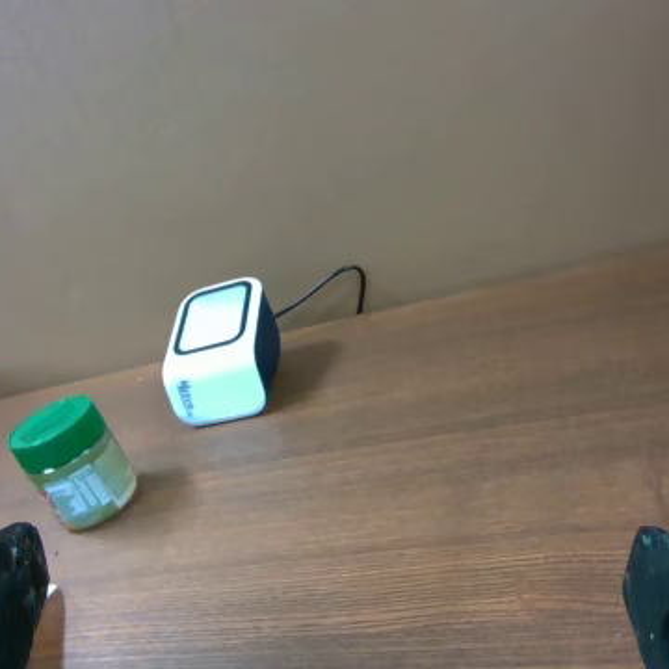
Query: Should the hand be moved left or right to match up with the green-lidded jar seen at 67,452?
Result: left
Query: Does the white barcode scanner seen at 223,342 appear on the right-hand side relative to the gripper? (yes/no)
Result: no
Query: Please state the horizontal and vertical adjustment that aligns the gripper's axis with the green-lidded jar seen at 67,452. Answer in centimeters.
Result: 19.3 to the left; 18.4 down
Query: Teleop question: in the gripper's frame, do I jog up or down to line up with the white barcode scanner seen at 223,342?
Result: down
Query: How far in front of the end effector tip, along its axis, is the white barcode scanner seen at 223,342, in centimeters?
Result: 40.0
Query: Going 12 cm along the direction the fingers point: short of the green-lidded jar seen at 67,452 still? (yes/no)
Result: yes
